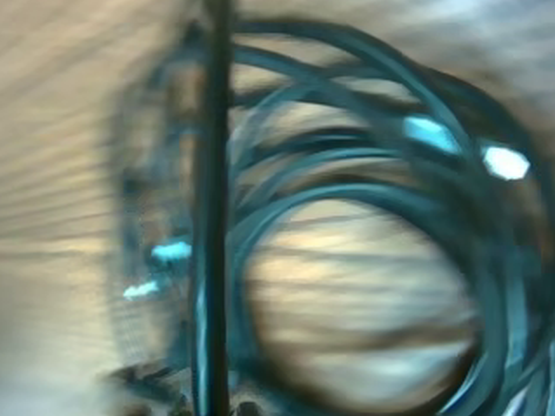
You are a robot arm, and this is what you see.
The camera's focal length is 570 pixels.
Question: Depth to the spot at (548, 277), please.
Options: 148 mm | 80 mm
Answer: 148 mm

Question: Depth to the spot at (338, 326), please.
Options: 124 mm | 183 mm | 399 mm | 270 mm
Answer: 183 mm

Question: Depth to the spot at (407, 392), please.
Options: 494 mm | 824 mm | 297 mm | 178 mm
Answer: 178 mm

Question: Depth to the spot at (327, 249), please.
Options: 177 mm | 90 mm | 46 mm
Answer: 177 mm

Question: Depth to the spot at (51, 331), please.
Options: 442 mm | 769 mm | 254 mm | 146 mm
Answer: 254 mm

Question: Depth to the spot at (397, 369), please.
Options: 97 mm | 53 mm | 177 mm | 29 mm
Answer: 177 mm

